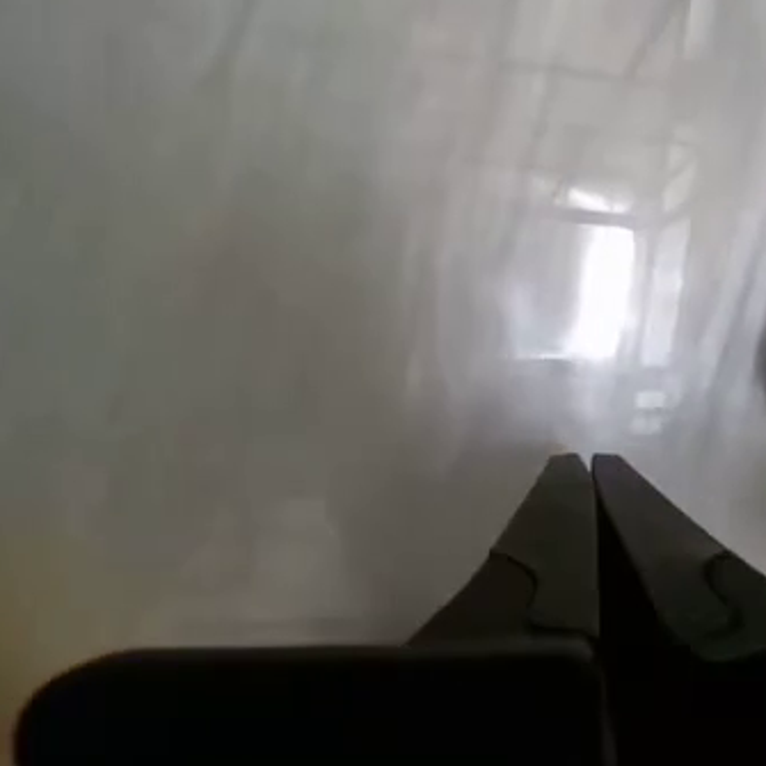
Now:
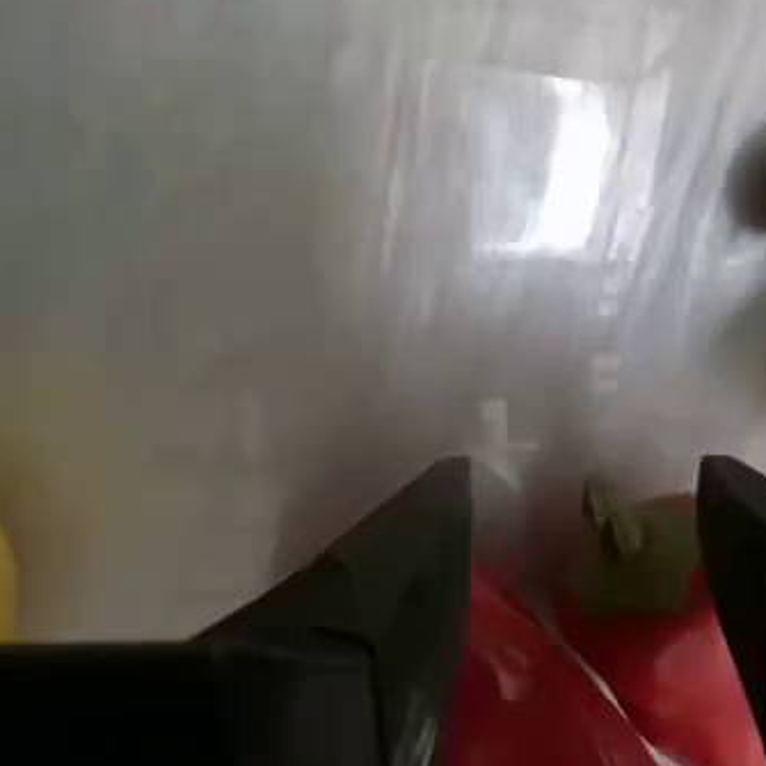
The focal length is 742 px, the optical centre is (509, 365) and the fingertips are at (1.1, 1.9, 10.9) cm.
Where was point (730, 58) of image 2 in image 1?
[755, 225]
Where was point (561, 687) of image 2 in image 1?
out of view
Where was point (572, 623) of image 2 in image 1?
out of view
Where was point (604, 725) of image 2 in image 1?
out of view
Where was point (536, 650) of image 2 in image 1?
out of view
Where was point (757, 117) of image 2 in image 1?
out of view
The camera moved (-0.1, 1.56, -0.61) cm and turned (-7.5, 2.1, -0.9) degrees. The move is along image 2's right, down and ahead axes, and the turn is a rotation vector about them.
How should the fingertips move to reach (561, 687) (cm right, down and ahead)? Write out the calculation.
Same point in image 1: out of view, so can't triangulate
Depth ≈ 11.2 cm
Right of the camera = (x − centre x) × depth ÷ focal length = (561 − 509) × 11.2 ÷ 742 = 0.8 cm
Down from the camera = (y − centre y) × depth ÷ focal length = (687 − 365) × 11.2 ÷ 742 = 4.9 cm
From the fingertips = (right, down, depth) − fingertips = (0.8, 4.9, 11.2) − (1.1, 1.9, 10.9) = (-0.3, 3.0, 0.3) cm
If I closed now, would that point be between the fingertips? no
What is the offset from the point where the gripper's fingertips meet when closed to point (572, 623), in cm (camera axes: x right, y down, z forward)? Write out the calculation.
Same point in image 1: out of view, so can't triangulate
Depth ≈ 13.4 cm
Right of the camera = (x − centre x) × depth ÷ focal length = (572 − 509) × 13.4 ÷ 742 = 1.1 cm
Down from the camera = (y − centre y) × depth ÷ focal length = (623 − 365) × 13.4 ÷ 742 = 4.7 cm
From the fingertips = (right, down, depth) − fingertips = (1.1, 4.7, 13.4) − (1.1, 1.9, 10.9) = (0.0, 2.8, 2.5) cm
If I closed now, would that point be between the fingertips? no
